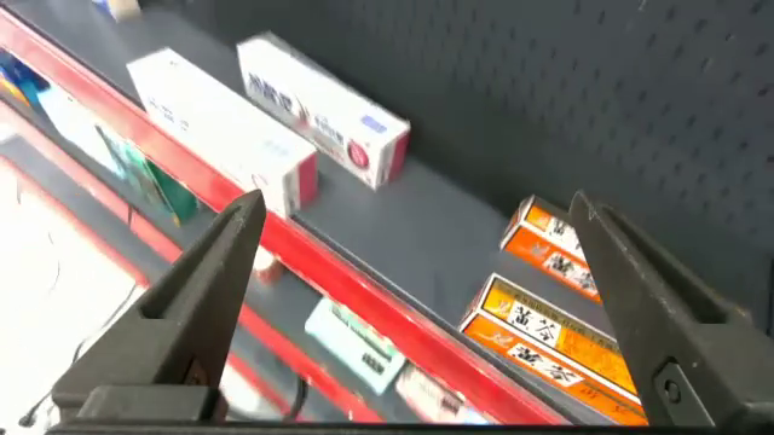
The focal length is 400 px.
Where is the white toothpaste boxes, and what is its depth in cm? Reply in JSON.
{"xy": [261, 115], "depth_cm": 34.5}
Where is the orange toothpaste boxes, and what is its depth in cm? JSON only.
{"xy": [548, 329], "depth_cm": 27.0}
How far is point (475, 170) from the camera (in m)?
0.42
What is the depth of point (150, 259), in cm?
112.2
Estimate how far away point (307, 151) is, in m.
0.32
